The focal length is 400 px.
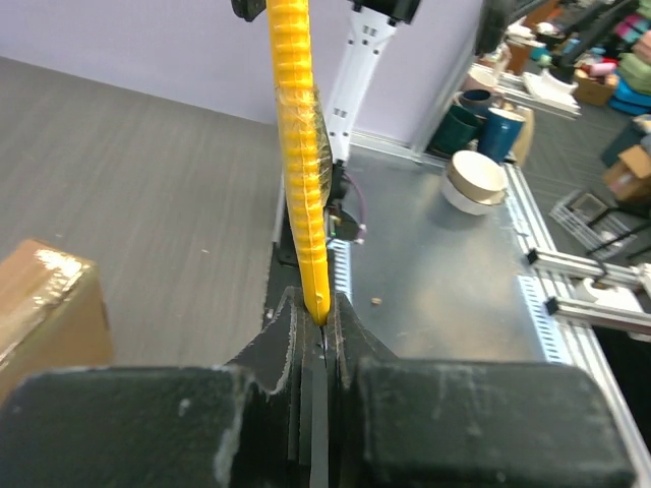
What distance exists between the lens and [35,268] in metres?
0.312

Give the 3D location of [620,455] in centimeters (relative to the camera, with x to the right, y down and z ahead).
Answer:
(2.2, 1.6, 3.0)

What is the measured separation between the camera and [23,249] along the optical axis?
320mm

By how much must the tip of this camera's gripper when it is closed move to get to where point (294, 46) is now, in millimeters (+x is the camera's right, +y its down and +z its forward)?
(-4, -65, -57)

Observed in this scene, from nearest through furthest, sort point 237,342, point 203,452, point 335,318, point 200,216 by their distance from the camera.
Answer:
1. point 203,452
2. point 335,318
3. point 237,342
4. point 200,216

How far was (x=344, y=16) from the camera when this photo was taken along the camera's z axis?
707mm

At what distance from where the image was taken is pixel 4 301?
29.2cm

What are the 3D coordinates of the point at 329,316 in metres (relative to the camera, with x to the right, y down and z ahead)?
(0.001, 0.020, 0.112)

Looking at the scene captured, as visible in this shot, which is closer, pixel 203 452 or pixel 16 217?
pixel 203 452

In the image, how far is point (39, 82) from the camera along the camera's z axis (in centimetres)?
71.2

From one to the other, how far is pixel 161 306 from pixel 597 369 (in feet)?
2.326

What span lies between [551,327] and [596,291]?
6.63 inches

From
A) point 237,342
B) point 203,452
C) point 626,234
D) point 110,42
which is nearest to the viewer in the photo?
point 203,452

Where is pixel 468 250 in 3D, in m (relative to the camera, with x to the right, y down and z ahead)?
(0.272, 0.008, 0.763)

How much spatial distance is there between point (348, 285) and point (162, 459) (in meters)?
0.604

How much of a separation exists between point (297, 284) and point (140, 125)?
1.375ft

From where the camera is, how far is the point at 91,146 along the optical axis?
654mm

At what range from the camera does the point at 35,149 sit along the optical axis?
2.021 ft

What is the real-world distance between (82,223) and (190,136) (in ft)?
0.865

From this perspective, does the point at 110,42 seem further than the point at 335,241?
Yes

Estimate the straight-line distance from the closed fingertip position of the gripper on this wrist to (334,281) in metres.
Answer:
0.475

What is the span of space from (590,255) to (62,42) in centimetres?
273.2

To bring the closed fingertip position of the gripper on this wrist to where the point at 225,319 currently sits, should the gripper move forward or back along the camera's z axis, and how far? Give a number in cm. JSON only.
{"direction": "forward", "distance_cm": 38.5}

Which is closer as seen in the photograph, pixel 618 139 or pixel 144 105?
pixel 144 105

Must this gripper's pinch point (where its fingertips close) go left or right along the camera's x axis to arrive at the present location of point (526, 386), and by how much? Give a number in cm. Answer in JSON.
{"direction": "right", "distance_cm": 2.0}

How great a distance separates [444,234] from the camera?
0.772 meters

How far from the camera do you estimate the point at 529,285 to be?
2.471 feet
